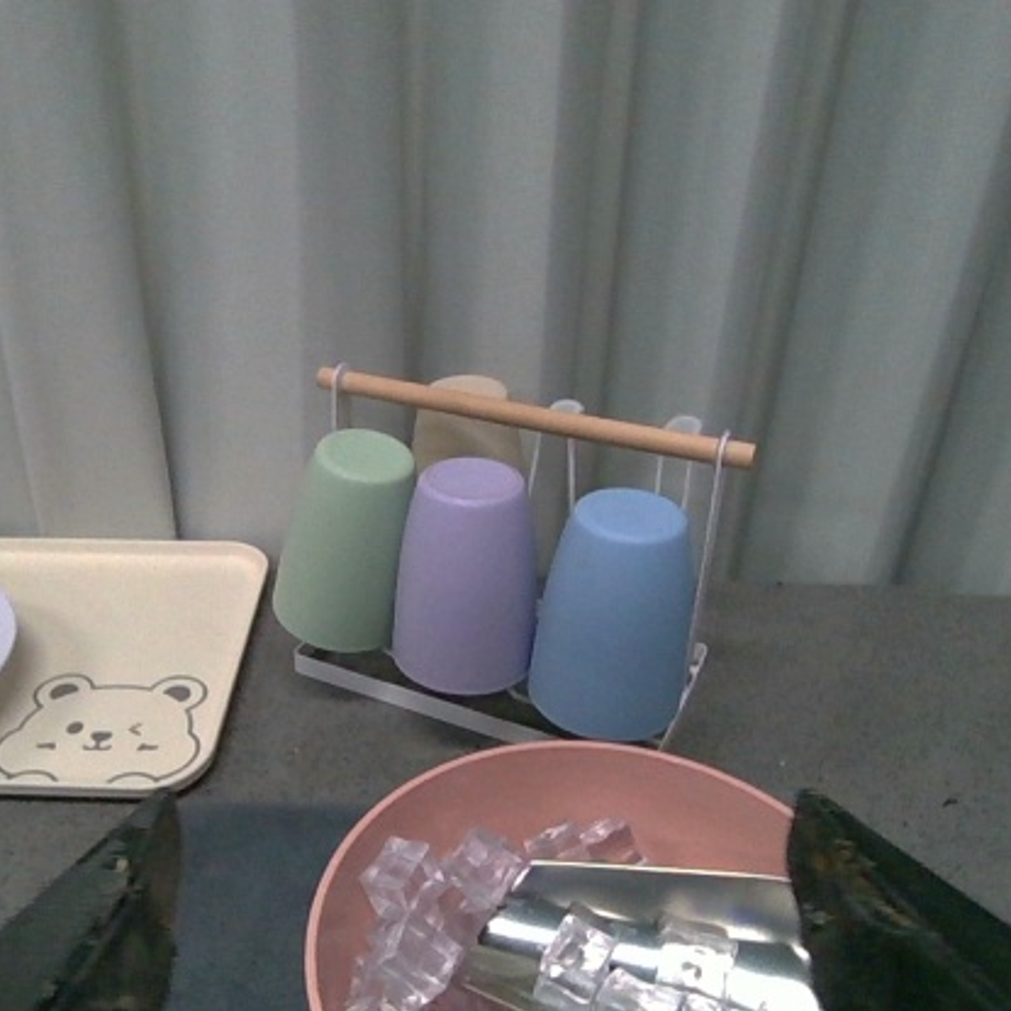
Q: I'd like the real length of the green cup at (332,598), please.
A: 0.123 m
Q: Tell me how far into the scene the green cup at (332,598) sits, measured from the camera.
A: 0.526 m
